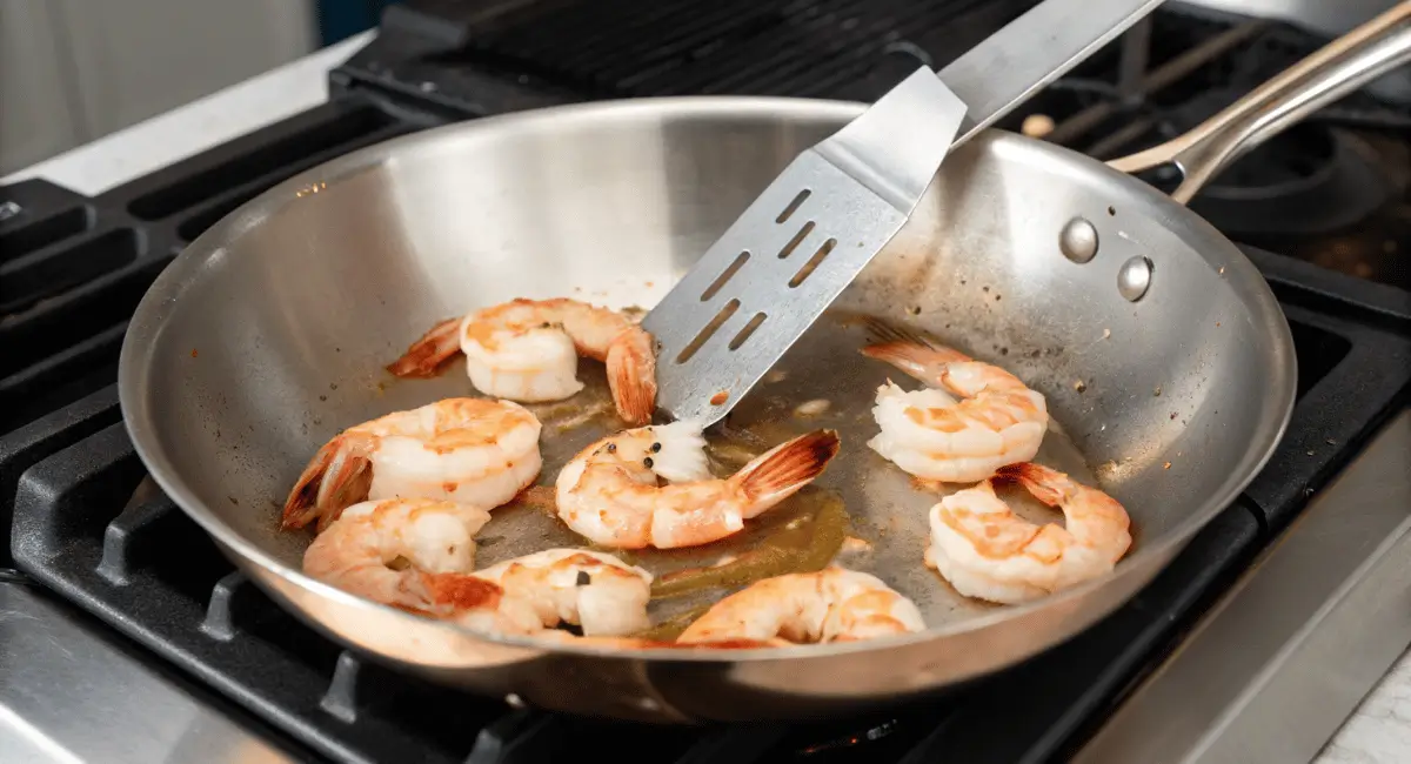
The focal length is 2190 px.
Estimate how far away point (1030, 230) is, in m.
0.612
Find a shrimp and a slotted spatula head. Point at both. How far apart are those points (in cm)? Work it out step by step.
Shrimp: at (689, 495), depth: about 53.2 cm
Slotted spatula head: at (797, 248), depth: about 58.3 cm
Offset in the image plane: about 6.9 cm
Depth offset = 58.3 - 53.2 = 5.1 cm
Total distance = sqrt(offset in the image plane^2 + depth offset^2) = sqrt(6.9^2 + 5.1^2) = 8.6 cm
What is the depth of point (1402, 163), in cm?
72.2
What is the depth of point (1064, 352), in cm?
60.4
